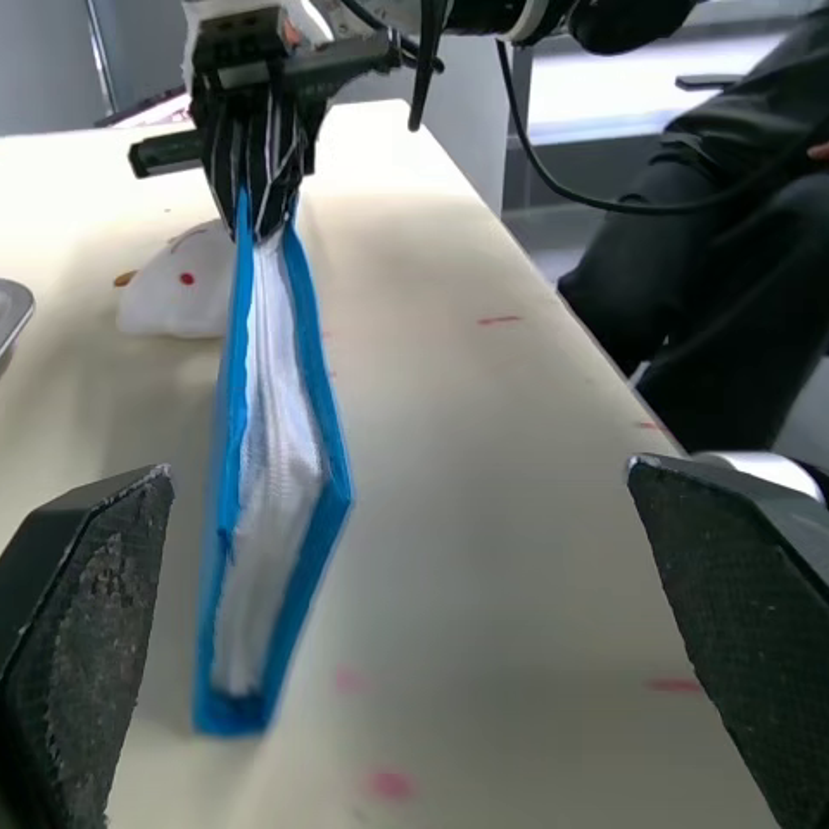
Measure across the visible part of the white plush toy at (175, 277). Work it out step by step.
Real size ≈ 5.0 cm
Opposite edges: (171, 336), (179, 233)
Size in pixels = √((179 - 171)² + (336 - 233)²) = 103 px
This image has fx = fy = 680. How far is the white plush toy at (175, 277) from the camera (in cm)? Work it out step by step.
Distance from the camera = focal length × real size / size in pixels = 680 × 5.0 / 103 = 33.0 cm
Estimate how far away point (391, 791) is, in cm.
16.0
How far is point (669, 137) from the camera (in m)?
1.034
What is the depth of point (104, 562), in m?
0.075
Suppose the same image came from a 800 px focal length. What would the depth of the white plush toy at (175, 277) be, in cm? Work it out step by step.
Distance from the camera = focal length × real size / size in pixels = 800 × 5.0 / 103 = 38.8 cm
